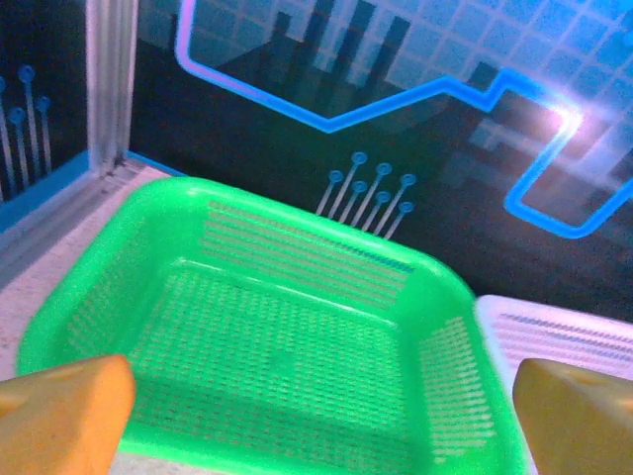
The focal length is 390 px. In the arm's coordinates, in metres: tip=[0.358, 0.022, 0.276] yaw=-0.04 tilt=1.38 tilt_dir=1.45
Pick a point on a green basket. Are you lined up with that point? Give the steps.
Green basket: at (287, 336)
Going straight down, the gripper lands: below the picture
Offset right in the picture ≈ 0.062 m
Offset up in the picture ≈ 0.204 m
Picture right, in the arm's axes = (cos(yaw), sin(yaw)) = (cos(-0.04), sin(-0.04)) = (0.999, -0.040)
Picture up, in the arm's axes = (-sin(yaw), cos(yaw)) = (0.040, 0.999)
Move = offset right × picture right + offset up × picture up = 0.062 × (0.999, -0.040) + 0.204 × (0.040, 0.999) = (0.070, 0.201) m
New position = tip + move = (0.358, 0.022) + (0.070, 0.201) = (0.428, 0.223) m
Length of the move = √(0.070² + 0.201²) = 0.213 m
Lined up (within 0.02 m)? 0.213 ≥ 0.02, so no
